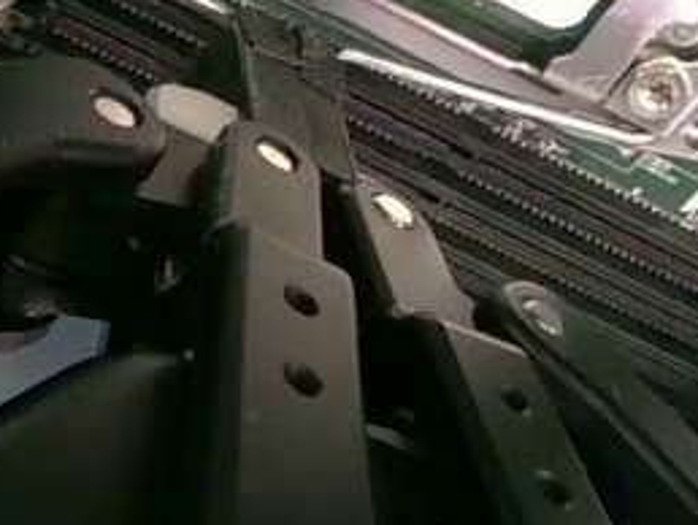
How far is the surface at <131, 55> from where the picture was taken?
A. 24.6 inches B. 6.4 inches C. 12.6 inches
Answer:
B. 6.4 inches
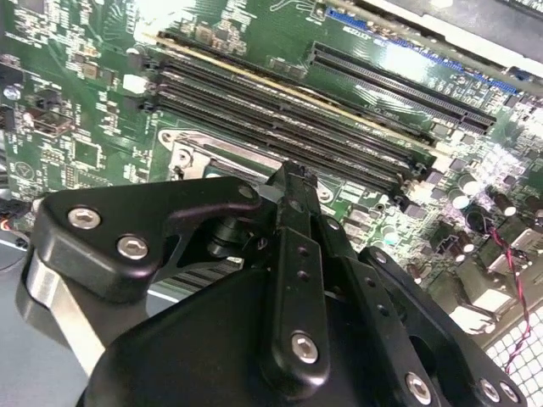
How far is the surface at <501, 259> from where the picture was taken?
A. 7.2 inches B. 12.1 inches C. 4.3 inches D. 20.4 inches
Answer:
A. 7.2 inches
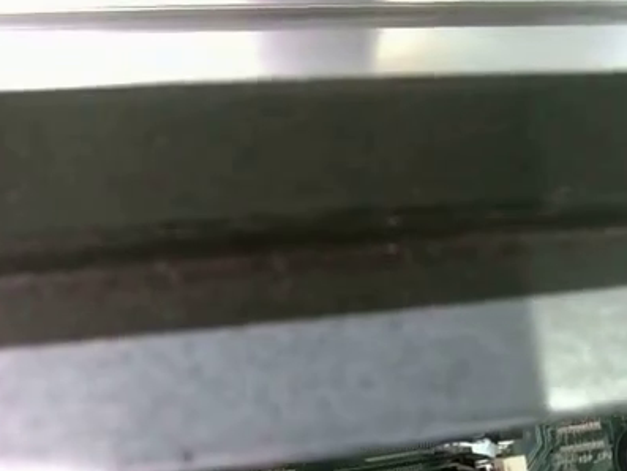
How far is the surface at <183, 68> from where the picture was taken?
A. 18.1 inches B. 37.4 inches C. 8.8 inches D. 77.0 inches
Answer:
C. 8.8 inches
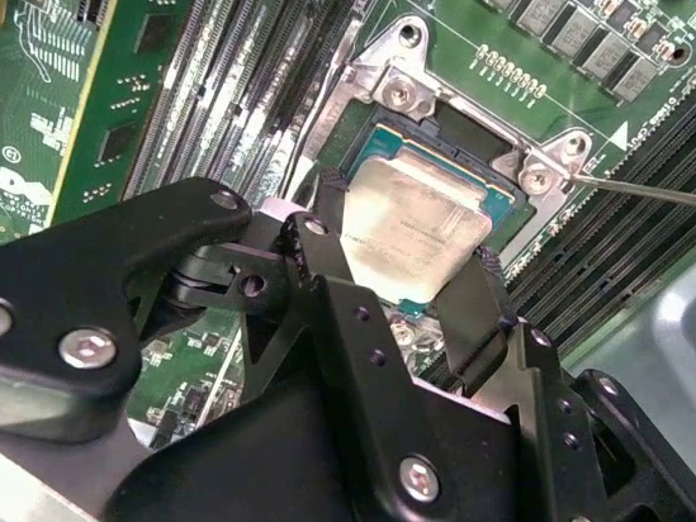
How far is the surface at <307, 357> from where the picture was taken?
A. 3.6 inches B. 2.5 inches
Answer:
A. 3.6 inches
